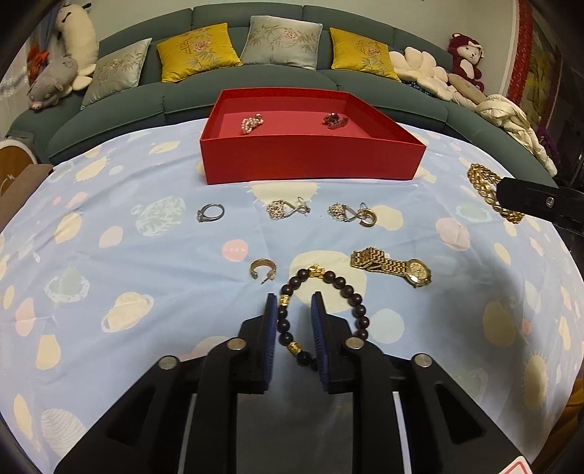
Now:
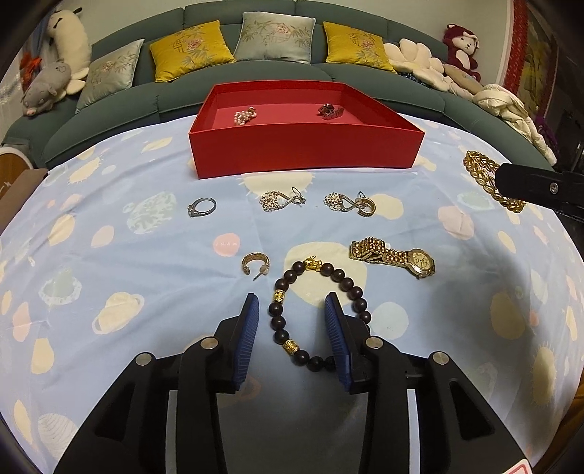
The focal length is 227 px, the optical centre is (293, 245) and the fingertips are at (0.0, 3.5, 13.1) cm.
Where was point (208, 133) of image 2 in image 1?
[218, 141]
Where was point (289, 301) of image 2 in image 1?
[293, 306]
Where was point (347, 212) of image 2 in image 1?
[349, 222]
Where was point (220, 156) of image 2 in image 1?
[229, 163]
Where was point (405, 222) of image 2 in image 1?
[404, 233]
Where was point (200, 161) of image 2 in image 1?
[209, 167]
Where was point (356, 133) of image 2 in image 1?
[360, 146]
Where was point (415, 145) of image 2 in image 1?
[417, 158]
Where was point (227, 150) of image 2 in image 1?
[236, 158]
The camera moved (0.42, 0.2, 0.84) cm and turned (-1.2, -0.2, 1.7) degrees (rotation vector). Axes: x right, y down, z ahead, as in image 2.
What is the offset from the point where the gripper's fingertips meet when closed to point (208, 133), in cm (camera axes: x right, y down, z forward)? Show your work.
In image 1: (218, 141)
Lens distortion: too large to triangulate
Depth ≈ 16.1 cm
Right of the camera ≈ -6.9 cm
Down from the camera ≈ -9.2 cm
From the fingertips = (right, down, depth) - fingertips = (-6.9, -9.2, 16.1) - (0.0, 3.5, 13.1) = (-6.9, -12.7, 3.0) cm
Would the fingertips close on that exact spot? no
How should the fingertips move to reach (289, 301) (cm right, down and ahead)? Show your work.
In image 1: (293, 306)
Lens distortion: small
With the camera's turn undone = (293, 306) rotated by (1.2, 0.2, -1.7) degrees = (296, 301)
Shift in x = 296 - 289 = 7 px, too small to triangulate
Depth ≈ 12.7 cm
Right of the camera = (x - centre x) · depth / focal length = (289 - 293) · 12.7 / 227 = -0.2 cm
Down from the camera = (y - centre y) · depth / focal length = (301 - 245) · 12.7 / 227 = 3.1 cm
From the fingertips = (right, down, depth) - fingertips = (-0.2, 3.1, 12.7) - (0.0, 3.5, 13.1) = (-0.2, -0.4, -0.4) cm
Would the fingertips close on that exact spot? yes
